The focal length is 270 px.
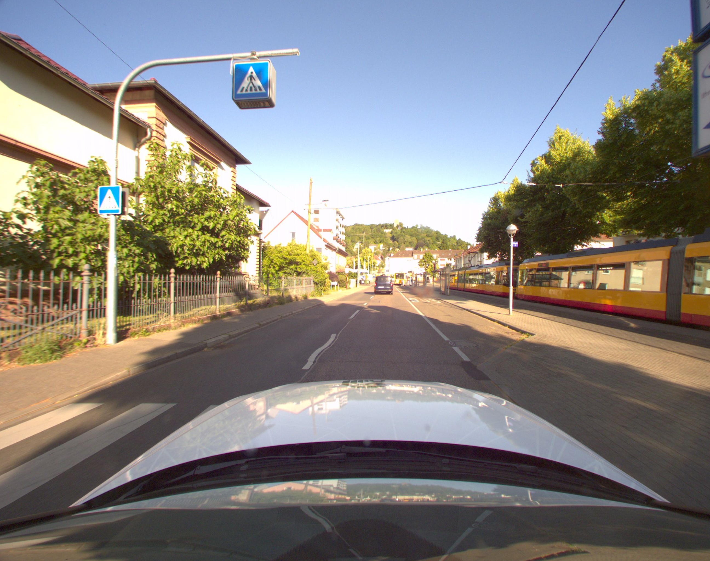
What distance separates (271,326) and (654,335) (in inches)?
482

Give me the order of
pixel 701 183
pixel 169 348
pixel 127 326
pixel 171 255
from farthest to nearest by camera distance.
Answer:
pixel 701 183 > pixel 171 255 > pixel 127 326 > pixel 169 348

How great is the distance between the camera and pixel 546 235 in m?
24.4

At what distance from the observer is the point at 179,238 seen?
27.4ft

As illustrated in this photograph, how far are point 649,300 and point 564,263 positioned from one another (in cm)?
544

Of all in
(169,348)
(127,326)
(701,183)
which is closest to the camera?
(169,348)

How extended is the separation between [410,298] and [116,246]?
19.3 m

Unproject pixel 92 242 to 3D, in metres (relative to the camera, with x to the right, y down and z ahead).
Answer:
(-6.36, -0.87, 6.33)

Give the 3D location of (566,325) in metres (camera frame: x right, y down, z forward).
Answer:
(6.98, 1.56, 8.99)

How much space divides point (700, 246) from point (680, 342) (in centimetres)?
420

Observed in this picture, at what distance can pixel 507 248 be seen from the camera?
104ft

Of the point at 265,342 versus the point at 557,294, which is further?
the point at 557,294

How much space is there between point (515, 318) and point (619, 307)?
5.50 meters

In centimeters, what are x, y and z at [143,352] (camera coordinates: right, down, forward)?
(-450, 152, 554)

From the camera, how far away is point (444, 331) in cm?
791

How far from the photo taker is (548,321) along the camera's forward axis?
9751 mm

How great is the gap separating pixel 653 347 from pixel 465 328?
418 centimetres

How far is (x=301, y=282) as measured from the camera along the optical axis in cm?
2324

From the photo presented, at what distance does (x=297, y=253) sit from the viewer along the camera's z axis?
22062mm

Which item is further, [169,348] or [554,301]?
[554,301]

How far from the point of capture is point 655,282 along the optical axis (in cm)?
1055

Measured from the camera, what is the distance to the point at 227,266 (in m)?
11.4

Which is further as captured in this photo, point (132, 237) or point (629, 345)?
point (132, 237)
